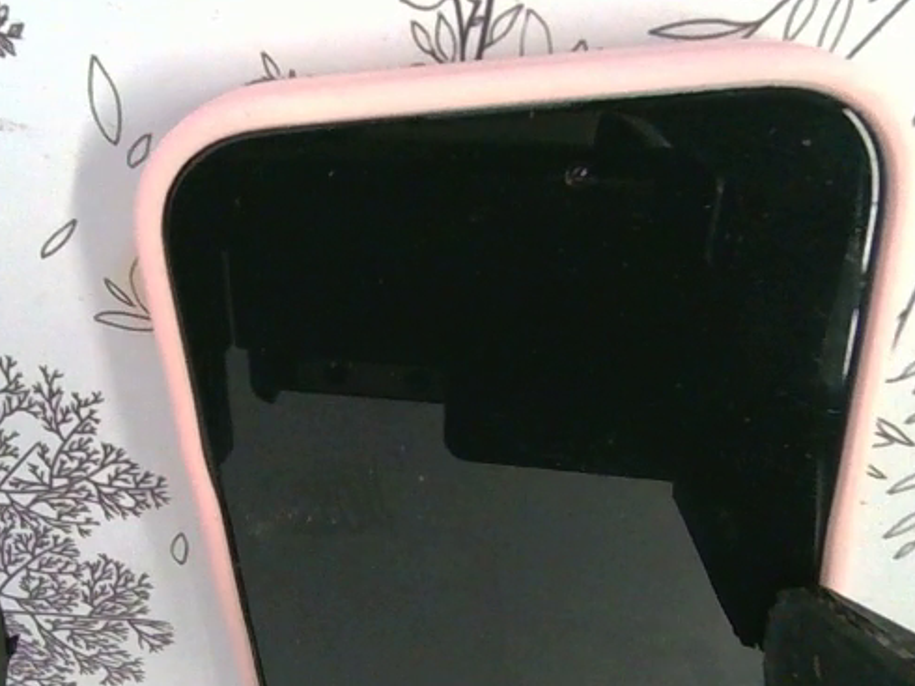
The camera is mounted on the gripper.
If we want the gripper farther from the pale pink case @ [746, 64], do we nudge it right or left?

left

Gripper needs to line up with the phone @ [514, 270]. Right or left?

right

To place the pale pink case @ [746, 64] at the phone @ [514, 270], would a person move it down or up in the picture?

down

